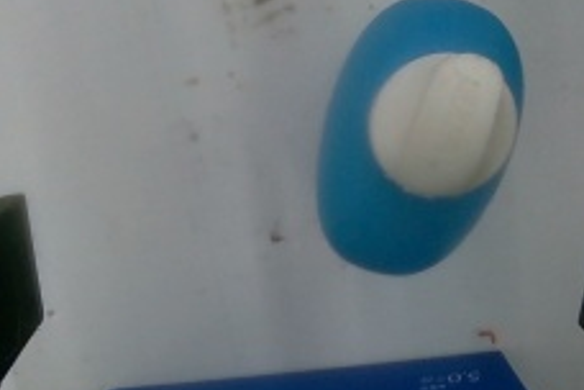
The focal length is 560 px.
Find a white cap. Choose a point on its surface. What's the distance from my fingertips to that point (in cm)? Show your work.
Where the fingertips would meet: pixel (301, 232), depth ~ 11.4 cm
White cap: pixel (444, 111), depth ~ 11.9 cm
Ahead = object depth - fingertip depth = 11.9 - 11.4 = 0.5 cm
Right of the fingertips ~ 3.1 cm
Down from the fingertips ~ -2.5 cm
Straight-line distance = sqrt(ahead**2 + right**2 + down**2) = sqrt(0.5**2 + 3.1**2 + (-2.5)**2) = 4.0 cm
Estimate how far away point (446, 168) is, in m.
0.124
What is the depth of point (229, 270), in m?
0.337
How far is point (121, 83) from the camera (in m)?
0.326
